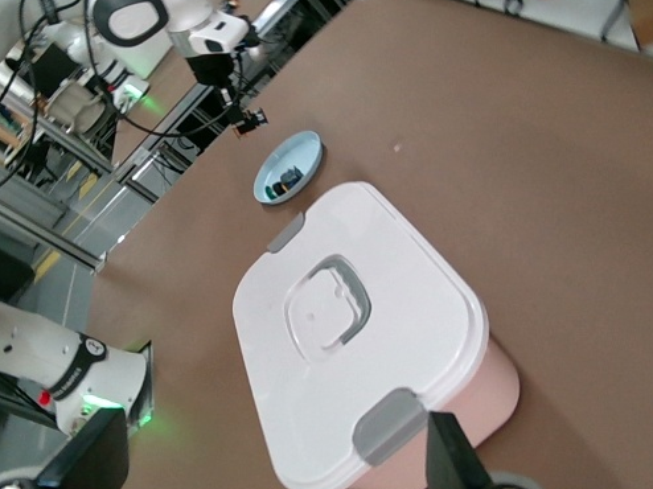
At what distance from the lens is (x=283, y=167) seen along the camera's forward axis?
3.614 feet

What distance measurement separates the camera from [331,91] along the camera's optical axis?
1.164 metres

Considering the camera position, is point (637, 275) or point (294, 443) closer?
point (294, 443)

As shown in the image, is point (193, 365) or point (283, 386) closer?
point (283, 386)

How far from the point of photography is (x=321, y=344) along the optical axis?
1.645ft

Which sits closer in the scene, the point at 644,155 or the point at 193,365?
the point at 644,155

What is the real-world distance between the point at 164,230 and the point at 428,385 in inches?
43.20

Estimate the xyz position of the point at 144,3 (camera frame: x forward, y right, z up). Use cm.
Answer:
(70.1, -25.5, 33.8)

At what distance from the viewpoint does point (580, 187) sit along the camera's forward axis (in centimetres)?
59.7

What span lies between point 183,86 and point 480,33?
156.2 centimetres

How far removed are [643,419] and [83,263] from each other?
154.4cm

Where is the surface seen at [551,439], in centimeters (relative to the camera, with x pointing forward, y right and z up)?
(47.1, 20.5, -17.8)

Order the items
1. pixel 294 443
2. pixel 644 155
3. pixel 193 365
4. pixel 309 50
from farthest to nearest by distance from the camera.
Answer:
pixel 309 50, pixel 193 365, pixel 644 155, pixel 294 443

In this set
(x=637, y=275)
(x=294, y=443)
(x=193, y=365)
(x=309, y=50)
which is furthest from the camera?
(x=309, y=50)

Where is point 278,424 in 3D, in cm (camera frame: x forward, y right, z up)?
(48.2, -4.6, -17.0)

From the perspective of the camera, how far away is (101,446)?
0.431ft

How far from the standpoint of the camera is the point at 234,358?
2.788ft

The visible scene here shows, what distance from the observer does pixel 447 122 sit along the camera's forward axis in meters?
0.825

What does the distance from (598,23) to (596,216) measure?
343 mm

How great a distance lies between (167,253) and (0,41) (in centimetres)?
66.8

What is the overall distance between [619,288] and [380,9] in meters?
0.974

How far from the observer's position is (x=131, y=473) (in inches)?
33.86

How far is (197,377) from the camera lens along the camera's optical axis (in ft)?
2.909
